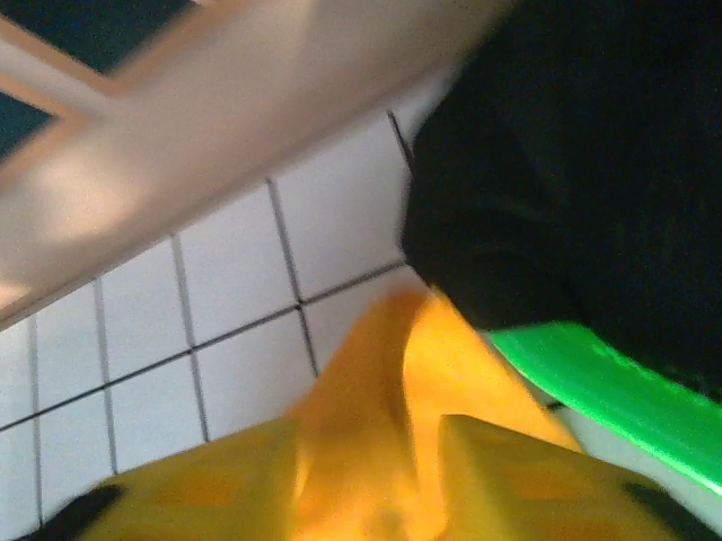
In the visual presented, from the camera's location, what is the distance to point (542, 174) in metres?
0.140

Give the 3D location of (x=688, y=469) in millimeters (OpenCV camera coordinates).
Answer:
(87, 52, 117)

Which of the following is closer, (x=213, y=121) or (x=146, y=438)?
(x=213, y=121)

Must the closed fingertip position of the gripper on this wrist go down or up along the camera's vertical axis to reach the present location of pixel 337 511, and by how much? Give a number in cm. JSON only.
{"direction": "down", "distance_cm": 8.3}

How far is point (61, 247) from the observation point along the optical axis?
14.26 inches

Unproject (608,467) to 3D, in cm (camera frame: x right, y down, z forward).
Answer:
(3.8, 2.9, 6.7)

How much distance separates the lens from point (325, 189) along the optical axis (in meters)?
0.301

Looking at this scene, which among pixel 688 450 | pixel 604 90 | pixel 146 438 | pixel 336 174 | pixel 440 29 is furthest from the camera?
pixel 146 438

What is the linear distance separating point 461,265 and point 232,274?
222mm

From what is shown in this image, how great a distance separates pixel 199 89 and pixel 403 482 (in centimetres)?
24.3

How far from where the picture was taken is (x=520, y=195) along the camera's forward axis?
0.140m

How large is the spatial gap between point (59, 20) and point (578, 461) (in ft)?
0.878

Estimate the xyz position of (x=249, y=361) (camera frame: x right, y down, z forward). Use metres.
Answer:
(-0.076, 0.059, 0.306)

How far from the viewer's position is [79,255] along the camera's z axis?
14.87 inches

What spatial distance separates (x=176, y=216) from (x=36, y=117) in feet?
0.397

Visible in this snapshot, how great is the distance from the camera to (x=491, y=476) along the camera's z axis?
65mm

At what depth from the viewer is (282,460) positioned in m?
0.078

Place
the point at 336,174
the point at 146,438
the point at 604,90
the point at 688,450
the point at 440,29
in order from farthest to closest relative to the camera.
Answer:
the point at 146,438 > the point at 336,174 > the point at 440,29 > the point at 604,90 > the point at 688,450

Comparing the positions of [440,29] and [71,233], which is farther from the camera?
[71,233]

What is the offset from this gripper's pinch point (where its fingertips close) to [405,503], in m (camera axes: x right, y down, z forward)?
(0.020, 0.078, 0.125)

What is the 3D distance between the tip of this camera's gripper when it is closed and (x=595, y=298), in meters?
0.088

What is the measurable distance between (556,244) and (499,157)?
0.033 m

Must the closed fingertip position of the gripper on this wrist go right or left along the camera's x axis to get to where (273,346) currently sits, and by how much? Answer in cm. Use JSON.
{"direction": "left", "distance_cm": 6.0}

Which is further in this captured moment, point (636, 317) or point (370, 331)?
point (370, 331)

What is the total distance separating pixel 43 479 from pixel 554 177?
0.465 metres

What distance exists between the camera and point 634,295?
0.138 m

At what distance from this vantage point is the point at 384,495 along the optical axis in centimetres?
21.9
